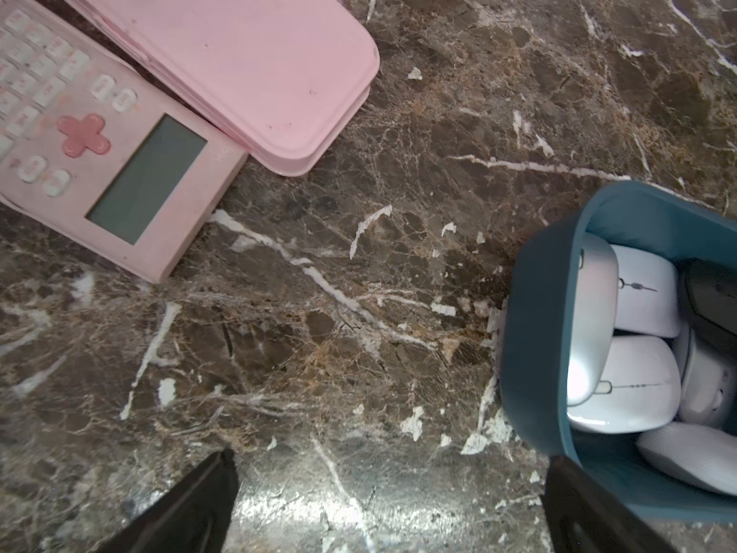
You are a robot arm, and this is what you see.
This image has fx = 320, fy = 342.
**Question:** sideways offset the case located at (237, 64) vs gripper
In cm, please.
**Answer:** 7.4 centimeters left

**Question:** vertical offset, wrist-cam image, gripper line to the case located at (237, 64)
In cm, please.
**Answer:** 10.8 centimeters up

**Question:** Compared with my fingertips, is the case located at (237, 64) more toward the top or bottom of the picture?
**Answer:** top

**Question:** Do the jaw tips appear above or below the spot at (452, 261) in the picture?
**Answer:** below

